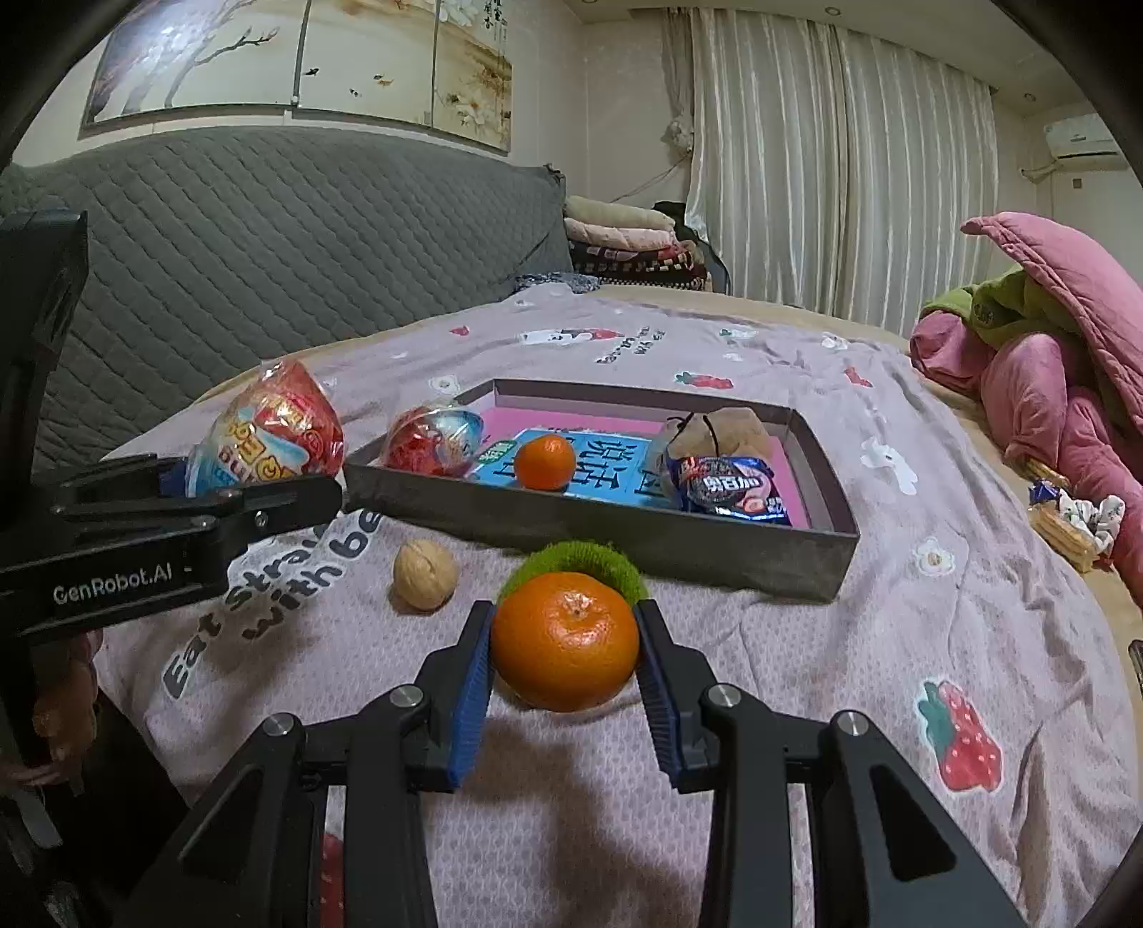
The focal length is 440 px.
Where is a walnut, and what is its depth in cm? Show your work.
Pixel: (424, 575)
Opposite edges: (394, 559), (454, 589)
Span in the image = √((454 - 394)² + (589 - 559)²) = 67 px
Real span ≈ 3.2 cm
Distance = focal length · real span / span in the image = 440 · 3.2 / 67 = 21.0 cm
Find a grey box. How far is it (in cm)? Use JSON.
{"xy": [821, 563], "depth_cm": 18.4}
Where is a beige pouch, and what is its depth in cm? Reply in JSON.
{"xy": [714, 427], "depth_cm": 27.2}
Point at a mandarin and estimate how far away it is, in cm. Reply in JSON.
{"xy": [563, 639], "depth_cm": 9.4}
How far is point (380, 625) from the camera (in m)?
0.190
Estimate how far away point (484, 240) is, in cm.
122.3
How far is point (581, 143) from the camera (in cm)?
213.7
